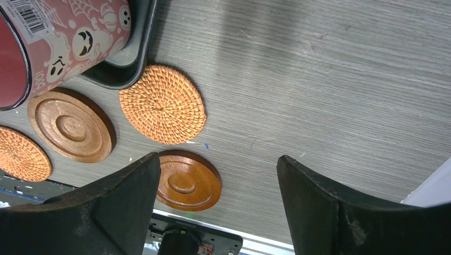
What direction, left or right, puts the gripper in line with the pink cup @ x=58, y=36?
left
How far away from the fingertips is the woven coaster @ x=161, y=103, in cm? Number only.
13
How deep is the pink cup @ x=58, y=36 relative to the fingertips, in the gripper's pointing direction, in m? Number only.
0.04
